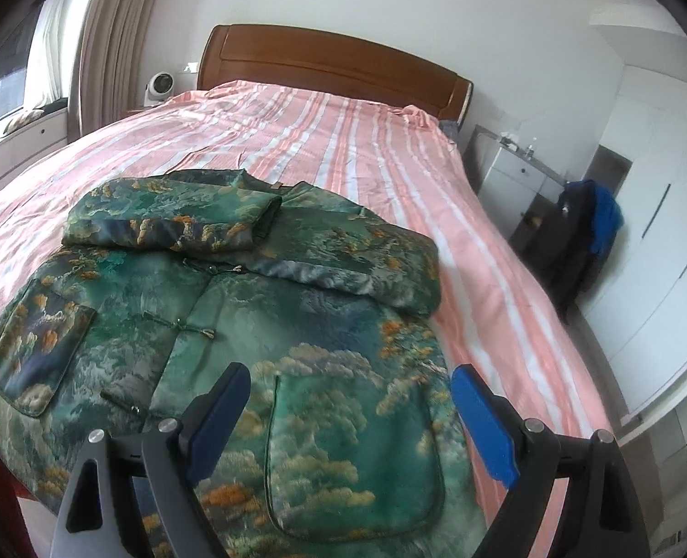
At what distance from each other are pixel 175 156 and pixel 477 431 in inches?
29.90

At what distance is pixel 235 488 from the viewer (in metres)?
0.147

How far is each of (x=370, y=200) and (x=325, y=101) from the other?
105.6cm

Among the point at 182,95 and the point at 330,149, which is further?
the point at 182,95

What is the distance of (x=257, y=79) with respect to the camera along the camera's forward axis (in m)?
1.397

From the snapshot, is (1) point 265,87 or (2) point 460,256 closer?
(2) point 460,256

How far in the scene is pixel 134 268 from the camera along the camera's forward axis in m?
0.264

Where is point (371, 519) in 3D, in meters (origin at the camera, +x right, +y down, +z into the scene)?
(0.020, 0.177, 0.151)

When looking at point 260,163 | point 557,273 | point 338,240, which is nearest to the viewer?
point 338,240

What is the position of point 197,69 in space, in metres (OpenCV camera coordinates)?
(-1.057, -1.521, 1.406)

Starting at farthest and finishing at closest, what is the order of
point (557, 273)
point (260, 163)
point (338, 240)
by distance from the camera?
point (557, 273) → point (260, 163) → point (338, 240)

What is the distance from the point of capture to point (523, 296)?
46.9 cm

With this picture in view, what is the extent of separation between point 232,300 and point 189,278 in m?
0.063

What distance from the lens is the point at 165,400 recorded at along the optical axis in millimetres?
178

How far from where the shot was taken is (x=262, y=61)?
1.330 m

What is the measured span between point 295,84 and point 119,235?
5.326ft

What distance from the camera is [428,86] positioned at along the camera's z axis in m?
1.401

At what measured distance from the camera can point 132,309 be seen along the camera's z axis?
22.6 centimetres

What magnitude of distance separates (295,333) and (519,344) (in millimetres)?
341

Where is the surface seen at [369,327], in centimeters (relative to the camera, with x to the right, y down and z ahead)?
(2.7, 5.2, 29.9)

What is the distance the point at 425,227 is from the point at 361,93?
4.356ft

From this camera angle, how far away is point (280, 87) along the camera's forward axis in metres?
1.313

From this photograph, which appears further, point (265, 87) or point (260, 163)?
point (265, 87)
